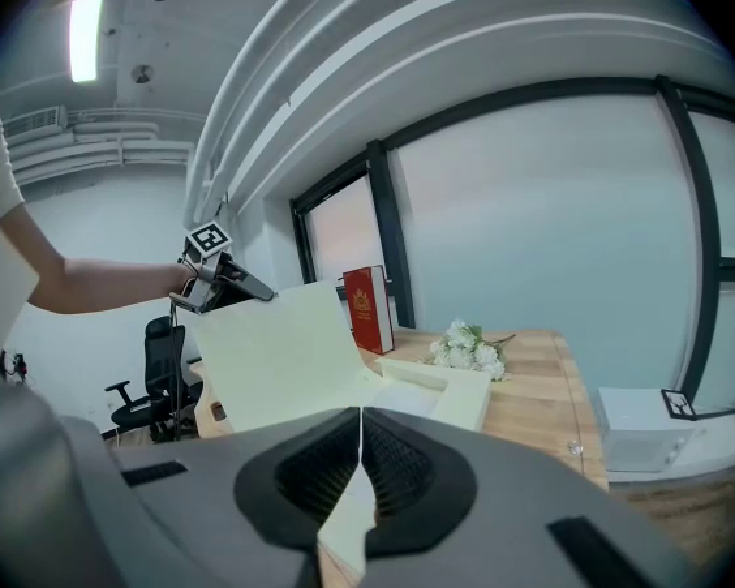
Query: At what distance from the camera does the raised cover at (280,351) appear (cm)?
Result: Its depth is about 34.5 centimetres.
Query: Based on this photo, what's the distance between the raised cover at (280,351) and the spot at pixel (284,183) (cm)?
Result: Estimated: 141.5 centimetres.
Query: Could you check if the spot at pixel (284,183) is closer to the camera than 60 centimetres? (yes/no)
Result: no
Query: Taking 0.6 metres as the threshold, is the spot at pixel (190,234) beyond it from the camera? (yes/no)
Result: no
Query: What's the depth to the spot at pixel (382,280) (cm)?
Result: That's 57.9 centimetres.
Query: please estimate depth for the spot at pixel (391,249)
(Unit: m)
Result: The camera is 1.116 metres from the spot at pixel (391,249).
